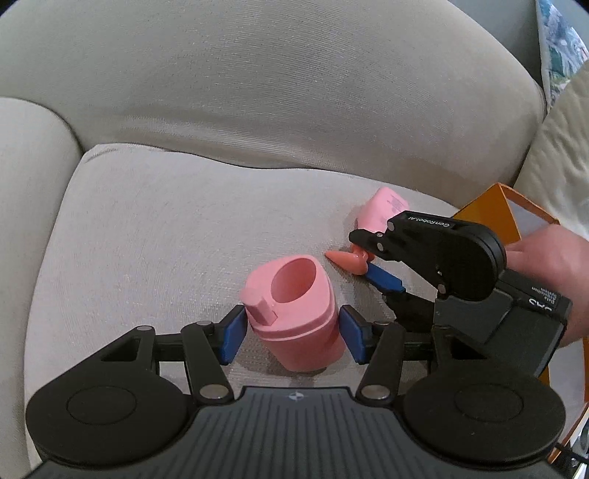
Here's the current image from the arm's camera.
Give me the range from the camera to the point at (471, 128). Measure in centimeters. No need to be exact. The point at (471, 128) sits about 31 centimeters away.
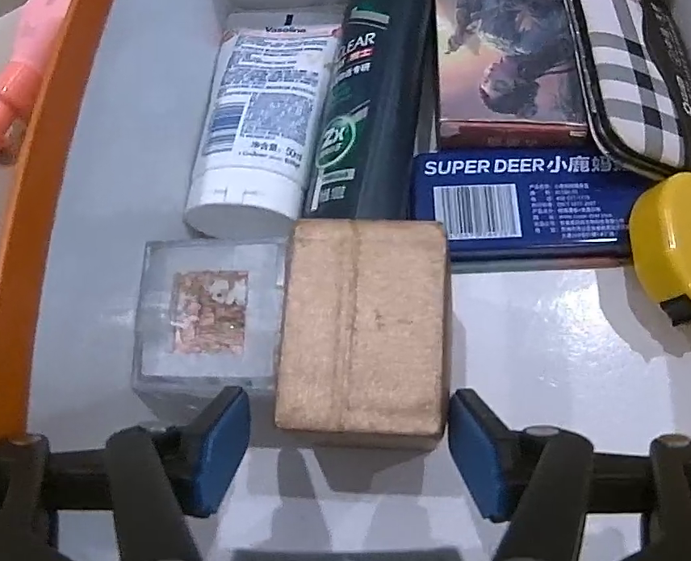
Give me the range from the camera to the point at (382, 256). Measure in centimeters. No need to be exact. The point at (382, 256) sits about 15 centimeters away.
